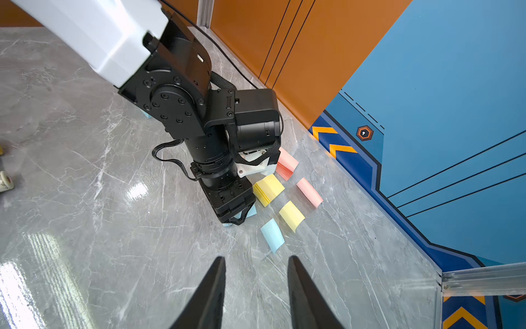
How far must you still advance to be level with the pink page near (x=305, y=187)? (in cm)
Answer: 34.4 cm.
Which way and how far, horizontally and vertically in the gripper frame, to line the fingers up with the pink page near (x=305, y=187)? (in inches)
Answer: Right: 4.9 in, then down: 7.5 in.
